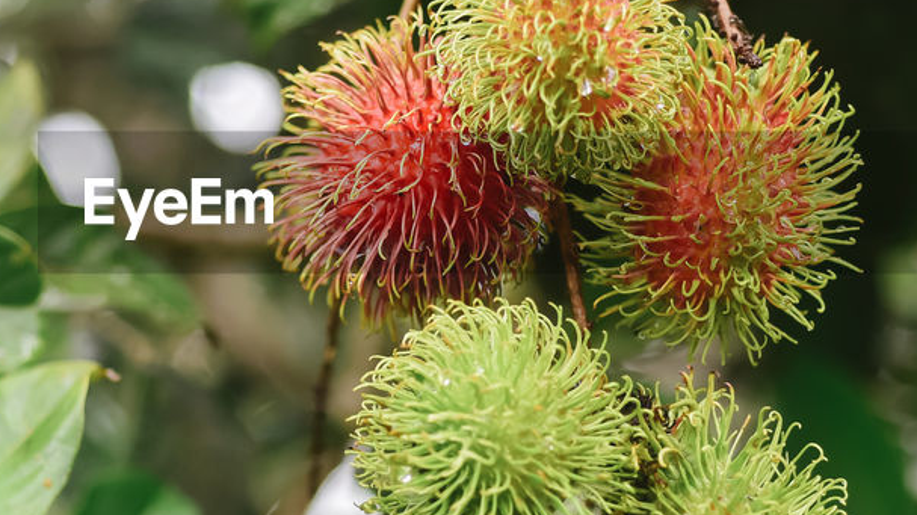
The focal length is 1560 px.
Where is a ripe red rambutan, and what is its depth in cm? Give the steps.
Pixel: (730, 203)
Endpoints: (665, 337), (799, 44)
Size in the image = sqrt((799 - 665)^2 + (337 - 44)^2) = 322 px
True size ≈ 5.9 cm
Depth = focal length * true size / size in the image = 1560 * 5.9 / 322 = 28.6 cm
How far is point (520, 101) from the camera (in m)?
0.28
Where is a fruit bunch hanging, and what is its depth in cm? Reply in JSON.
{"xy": [663, 255], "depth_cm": 28.1}
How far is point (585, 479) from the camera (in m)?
0.27
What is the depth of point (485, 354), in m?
0.28
